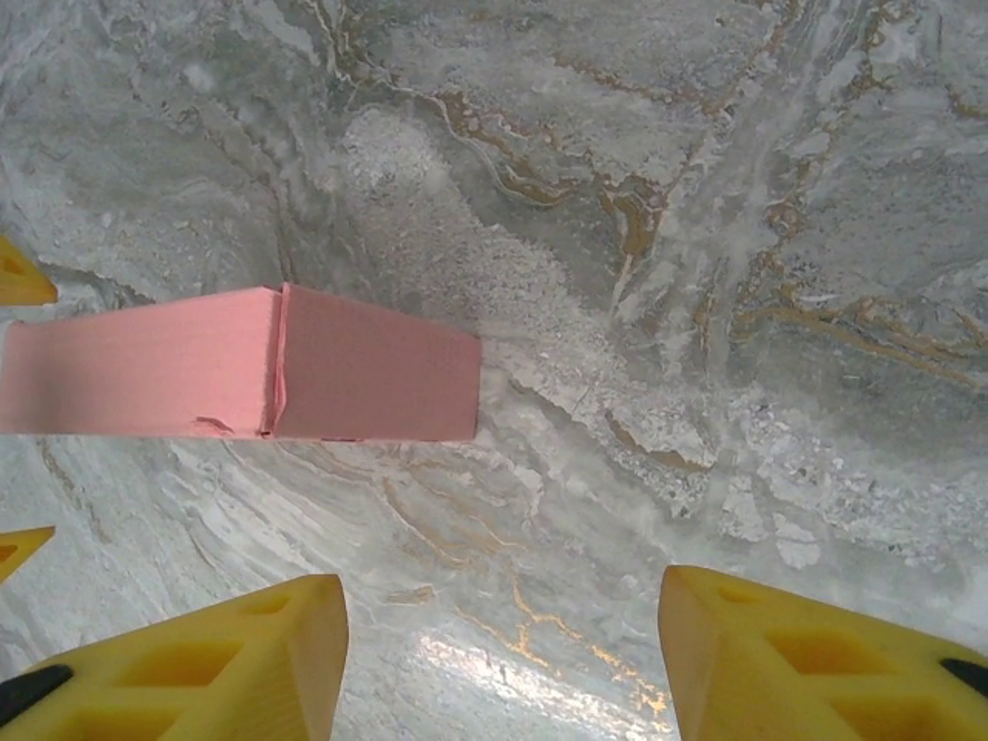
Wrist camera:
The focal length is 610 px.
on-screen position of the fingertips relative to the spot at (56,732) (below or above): Above.
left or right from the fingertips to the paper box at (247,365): Left.
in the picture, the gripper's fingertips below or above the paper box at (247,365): Below.
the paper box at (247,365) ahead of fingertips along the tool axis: 7.4cm.
